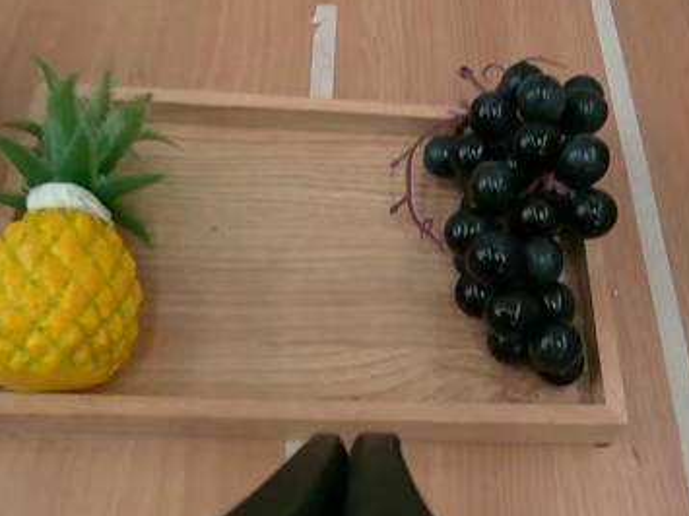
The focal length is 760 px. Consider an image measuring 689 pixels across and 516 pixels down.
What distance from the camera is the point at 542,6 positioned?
43.6 centimetres

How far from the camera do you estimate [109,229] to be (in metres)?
0.296

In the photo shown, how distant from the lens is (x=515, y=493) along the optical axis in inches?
11.58

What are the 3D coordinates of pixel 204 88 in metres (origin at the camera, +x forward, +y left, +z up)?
(0.403, 0.071, 0.088)

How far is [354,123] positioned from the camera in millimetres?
369

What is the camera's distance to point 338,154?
0.369 meters

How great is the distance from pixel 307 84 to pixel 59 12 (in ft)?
0.472

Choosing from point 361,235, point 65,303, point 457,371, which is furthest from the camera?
point 361,235

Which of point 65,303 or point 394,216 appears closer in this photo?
point 65,303

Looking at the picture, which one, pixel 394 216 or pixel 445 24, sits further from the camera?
pixel 445 24

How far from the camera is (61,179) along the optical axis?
299 mm

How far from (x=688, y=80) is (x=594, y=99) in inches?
4.97

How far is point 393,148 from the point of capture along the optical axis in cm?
37.1

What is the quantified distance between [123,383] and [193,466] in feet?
0.143

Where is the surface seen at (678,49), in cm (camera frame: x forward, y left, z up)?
(42.0, -19.5, 12.3)

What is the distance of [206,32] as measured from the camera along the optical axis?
0.423 meters

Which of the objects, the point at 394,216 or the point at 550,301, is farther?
the point at 394,216

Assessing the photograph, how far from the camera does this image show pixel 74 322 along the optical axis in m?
0.267

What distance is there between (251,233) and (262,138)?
5.4cm

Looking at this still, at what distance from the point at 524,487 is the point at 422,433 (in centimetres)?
4.7

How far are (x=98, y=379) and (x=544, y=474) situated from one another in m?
0.176

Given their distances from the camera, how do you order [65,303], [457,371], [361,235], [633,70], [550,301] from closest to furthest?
[65,303] < [550,301] < [457,371] < [361,235] < [633,70]

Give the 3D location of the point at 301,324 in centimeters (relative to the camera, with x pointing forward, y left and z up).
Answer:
(32.4, 1.7, -2.8)
